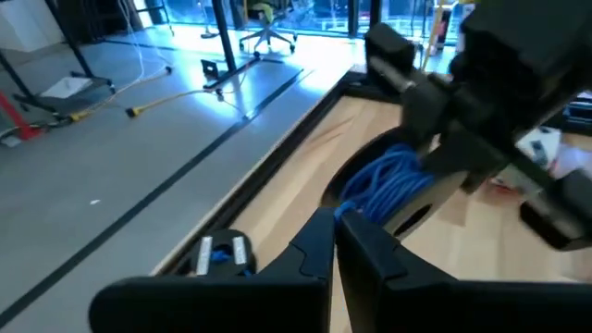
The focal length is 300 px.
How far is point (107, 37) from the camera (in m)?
3.990
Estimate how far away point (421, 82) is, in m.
0.196
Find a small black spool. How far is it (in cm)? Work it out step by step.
Position in the image: (228, 240)
Edges: (191, 253), (252, 253)
Span in the image = 252 − 191 = 61 px
Real span ≈ 7.0 cm
Distance = focal length × real span ÷ span in the image = 300 × 7.0 ÷ 61 = 34.4 cm
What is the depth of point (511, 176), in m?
0.175
